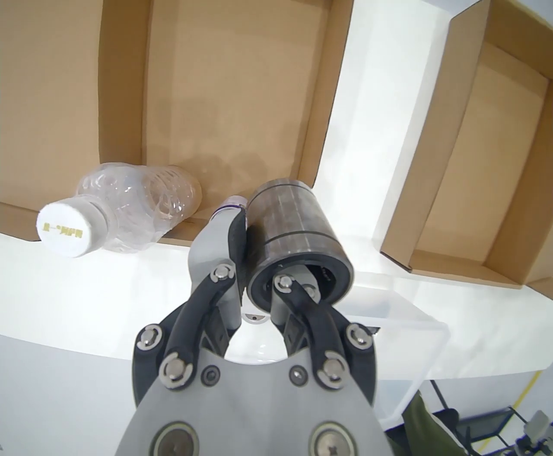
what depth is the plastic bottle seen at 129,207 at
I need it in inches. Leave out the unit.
5.4
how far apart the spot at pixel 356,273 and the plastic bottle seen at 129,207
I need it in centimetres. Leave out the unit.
31.4
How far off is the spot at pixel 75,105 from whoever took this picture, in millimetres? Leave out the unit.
185
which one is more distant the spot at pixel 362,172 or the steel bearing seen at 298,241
spot at pixel 362,172
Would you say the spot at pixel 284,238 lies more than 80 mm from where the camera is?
yep
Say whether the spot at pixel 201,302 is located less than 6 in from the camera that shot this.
yep
